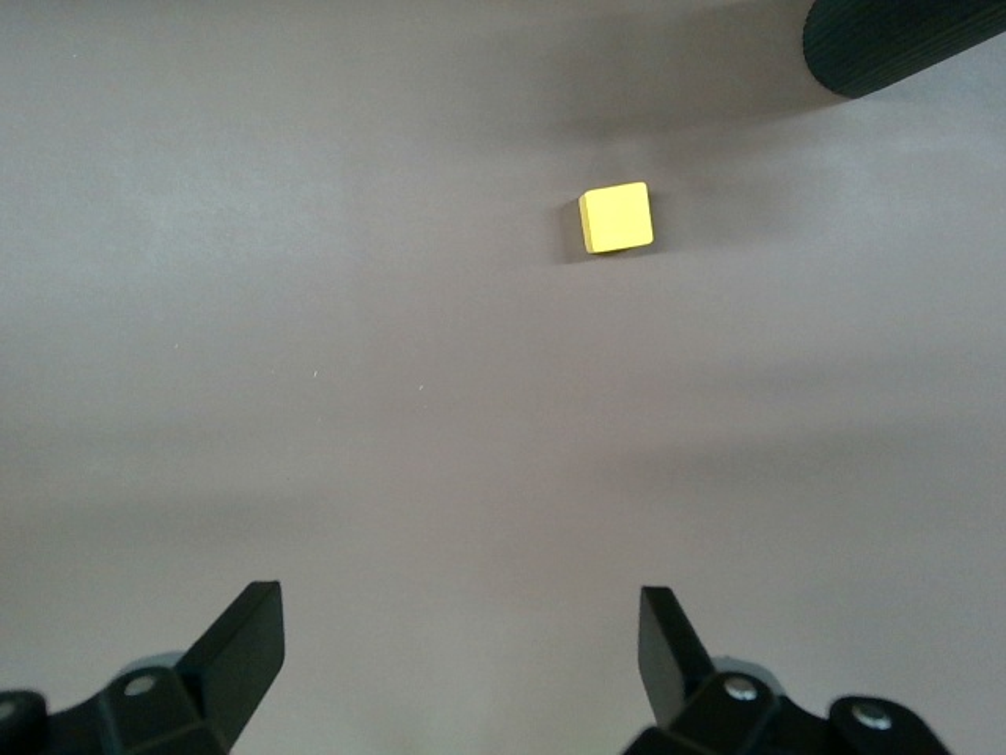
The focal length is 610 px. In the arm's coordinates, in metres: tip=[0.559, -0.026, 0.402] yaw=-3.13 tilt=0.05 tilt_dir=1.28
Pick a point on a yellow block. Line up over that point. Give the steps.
Yellow block: at (616, 211)
Going straight down, the gripper lands at: (497, 374)
Gap right in the picture ≈ 0.101 m
Gap up in the picture ≈ 0.139 m
Picture right, in the arm's axes = (cos(yaw), sin(yaw)) = (cos(-3.13), sin(-3.13)) = (-1.000, -0.012)
Picture up, in the arm's axes = (-sin(yaw), cos(yaw)) = (0.012, -1.000)
Move = gap right × picture right + gap up × picture up = 0.101 × (-1.000, -0.012) + 0.139 × (0.012, -1.000) = (-0.099, -0.140) m
New position = tip + move = (0.559, -0.026) + (-0.099, -0.140) = (0.460, -0.166) m
Distance to move = √((-0.099)² + (-0.140)²) = 0.171 m
Lined up already (within 0.02 m)? 0.171 ≥ 0.02, so no
